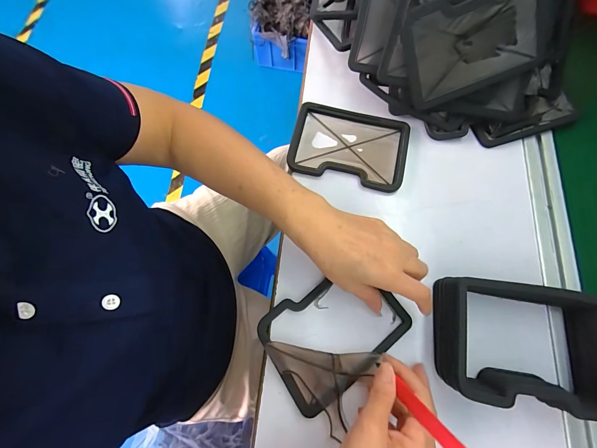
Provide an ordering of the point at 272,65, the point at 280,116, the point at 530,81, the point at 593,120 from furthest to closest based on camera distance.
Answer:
the point at 280,116, the point at 272,65, the point at 593,120, the point at 530,81

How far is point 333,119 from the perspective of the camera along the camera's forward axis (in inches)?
15.91

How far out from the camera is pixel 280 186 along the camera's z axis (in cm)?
27.6

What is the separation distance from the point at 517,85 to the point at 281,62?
4.200ft

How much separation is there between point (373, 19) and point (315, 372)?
1.349ft

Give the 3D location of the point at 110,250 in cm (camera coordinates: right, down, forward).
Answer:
(-14.3, 2.0, 22.4)

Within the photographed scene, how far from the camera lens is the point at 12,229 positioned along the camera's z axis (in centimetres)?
18.1

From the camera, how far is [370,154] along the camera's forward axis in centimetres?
38.9

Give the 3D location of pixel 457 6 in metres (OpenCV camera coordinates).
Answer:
(0.169, -0.232, 0.315)

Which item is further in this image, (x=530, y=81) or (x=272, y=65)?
(x=272, y=65)

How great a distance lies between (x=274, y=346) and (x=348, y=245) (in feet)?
0.422

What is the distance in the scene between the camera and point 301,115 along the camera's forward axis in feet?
1.319

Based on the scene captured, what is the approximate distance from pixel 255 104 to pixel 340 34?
139.5 cm

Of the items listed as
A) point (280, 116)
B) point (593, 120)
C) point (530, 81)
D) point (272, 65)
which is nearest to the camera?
point (530, 81)

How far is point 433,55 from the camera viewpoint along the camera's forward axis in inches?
13.44

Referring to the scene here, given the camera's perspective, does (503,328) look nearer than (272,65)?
Yes

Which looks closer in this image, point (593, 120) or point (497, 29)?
point (497, 29)

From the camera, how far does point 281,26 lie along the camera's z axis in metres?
1.357

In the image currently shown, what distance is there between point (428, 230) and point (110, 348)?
33.9 cm

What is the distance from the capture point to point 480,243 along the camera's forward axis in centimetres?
35.0

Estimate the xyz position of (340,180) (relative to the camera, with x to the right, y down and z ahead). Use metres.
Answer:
(0.053, -0.055, 0.374)

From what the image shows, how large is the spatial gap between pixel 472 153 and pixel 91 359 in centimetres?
45.2

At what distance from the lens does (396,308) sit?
0.318m
